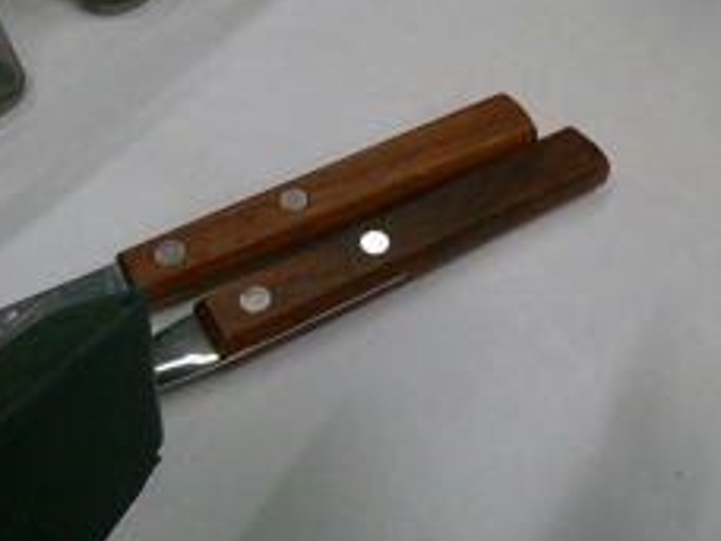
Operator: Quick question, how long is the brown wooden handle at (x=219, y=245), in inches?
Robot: 3.8in end to end.
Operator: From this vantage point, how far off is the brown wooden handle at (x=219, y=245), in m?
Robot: Approximately 0.138m.
